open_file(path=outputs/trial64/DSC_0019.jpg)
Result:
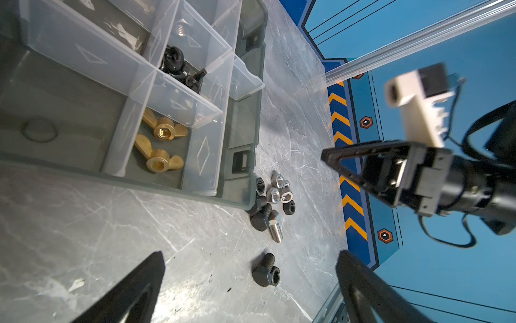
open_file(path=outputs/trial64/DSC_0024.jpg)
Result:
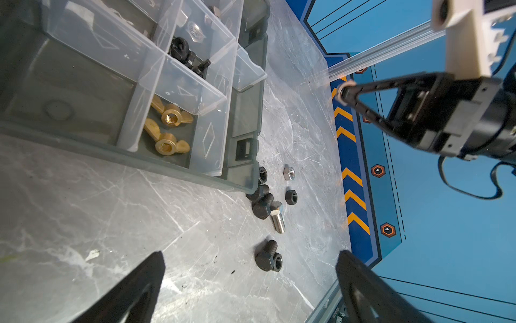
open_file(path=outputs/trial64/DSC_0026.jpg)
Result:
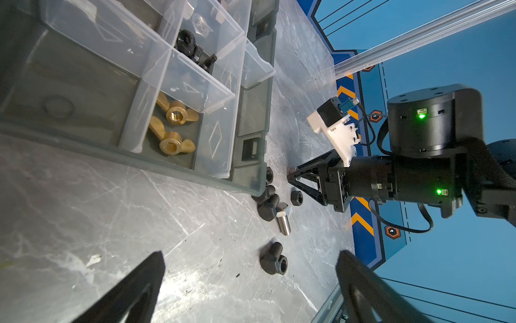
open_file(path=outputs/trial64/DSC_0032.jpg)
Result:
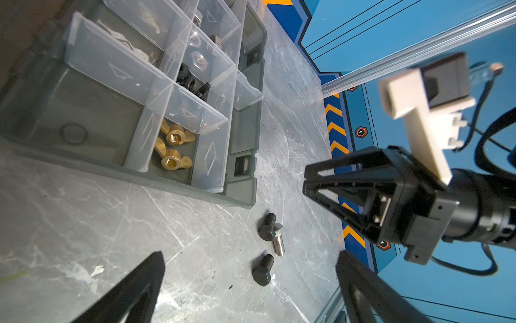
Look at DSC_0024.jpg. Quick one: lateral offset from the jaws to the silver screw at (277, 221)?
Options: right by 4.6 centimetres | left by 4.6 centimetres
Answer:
right by 4.6 centimetres
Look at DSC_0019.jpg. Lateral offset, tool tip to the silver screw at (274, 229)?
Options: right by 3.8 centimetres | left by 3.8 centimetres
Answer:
right by 3.8 centimetres
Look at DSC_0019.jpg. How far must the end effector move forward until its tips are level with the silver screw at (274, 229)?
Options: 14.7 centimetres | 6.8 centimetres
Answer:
14.7 centimetres
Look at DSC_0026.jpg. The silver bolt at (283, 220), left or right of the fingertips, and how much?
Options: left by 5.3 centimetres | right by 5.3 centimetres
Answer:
right by 5.3 centimetres
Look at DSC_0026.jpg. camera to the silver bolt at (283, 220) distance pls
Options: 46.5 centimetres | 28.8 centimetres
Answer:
28.8 centimetres
